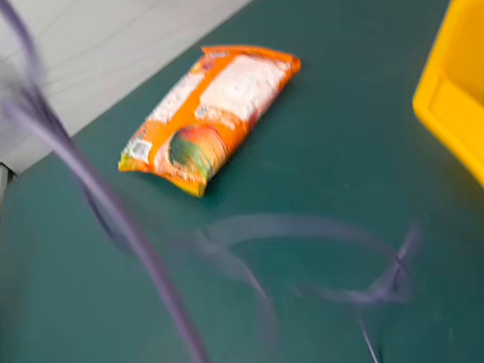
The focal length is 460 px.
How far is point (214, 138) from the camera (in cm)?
38.9
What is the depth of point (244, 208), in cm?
35.9
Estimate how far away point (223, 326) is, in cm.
30.3
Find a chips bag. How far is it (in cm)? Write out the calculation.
Position in the image: (196, 126)
Opposite edges: (159, 176), (258, 47)
Size in pixels = √((258 - 159)² + (176 - 47)²) = 163 px
True size ≈ 15.5 cm
Depth = focal length · true size / size in pixels = 460 · 15.5 / 163 = 43.7 cm
